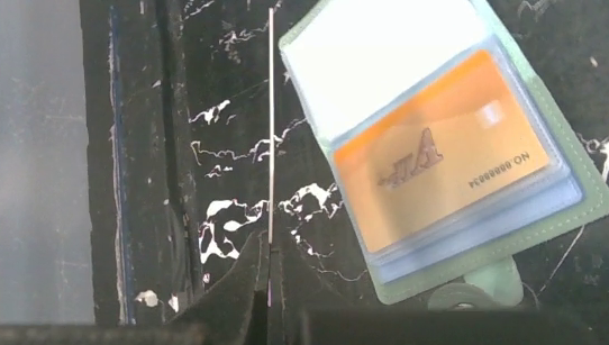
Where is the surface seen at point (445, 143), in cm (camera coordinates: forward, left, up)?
(20.5, -5.8, 1.2)

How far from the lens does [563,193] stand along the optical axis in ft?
0.586

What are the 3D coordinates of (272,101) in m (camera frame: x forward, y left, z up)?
(0.291, 0.020, 0.042)

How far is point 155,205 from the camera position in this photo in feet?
1.214

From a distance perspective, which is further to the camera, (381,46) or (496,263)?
(381,46)

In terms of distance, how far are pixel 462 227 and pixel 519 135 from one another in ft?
0.137

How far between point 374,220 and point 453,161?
4.5cm

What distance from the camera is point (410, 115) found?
0.714 ft

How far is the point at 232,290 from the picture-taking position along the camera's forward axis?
3.72 inches

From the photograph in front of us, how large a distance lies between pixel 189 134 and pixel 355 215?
0.534 ft

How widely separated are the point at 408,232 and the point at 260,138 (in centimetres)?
11.9

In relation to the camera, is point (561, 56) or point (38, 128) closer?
point (561, 56)

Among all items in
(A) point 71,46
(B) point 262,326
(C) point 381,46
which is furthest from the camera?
(A) point 71,46

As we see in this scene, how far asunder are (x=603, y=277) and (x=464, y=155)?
0.065m

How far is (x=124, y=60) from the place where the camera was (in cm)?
41.6

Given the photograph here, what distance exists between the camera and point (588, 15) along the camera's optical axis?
0.613 feet

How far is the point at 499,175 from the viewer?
19.0 centimetres

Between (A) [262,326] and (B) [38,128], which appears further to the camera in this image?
(B) [38,128]

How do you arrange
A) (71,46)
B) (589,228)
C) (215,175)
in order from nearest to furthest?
(589,228), (215,175), (71,46)

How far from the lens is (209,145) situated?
32.8 cm

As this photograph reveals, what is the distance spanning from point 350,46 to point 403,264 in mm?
106

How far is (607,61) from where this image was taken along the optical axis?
18.1cm

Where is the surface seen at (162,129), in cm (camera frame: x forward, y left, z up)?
(37.1, 11.0, 3.3)
